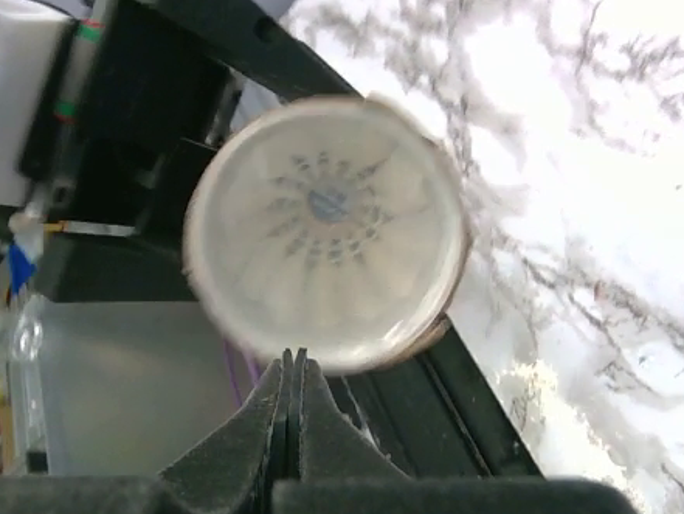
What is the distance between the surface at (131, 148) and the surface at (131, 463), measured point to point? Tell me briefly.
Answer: Just about 20.0 in.
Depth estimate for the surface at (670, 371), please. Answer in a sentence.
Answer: Its depth is about 13.4 in.
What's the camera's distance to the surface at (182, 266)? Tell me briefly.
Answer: Roughly 8.3 in from the viewpoint.
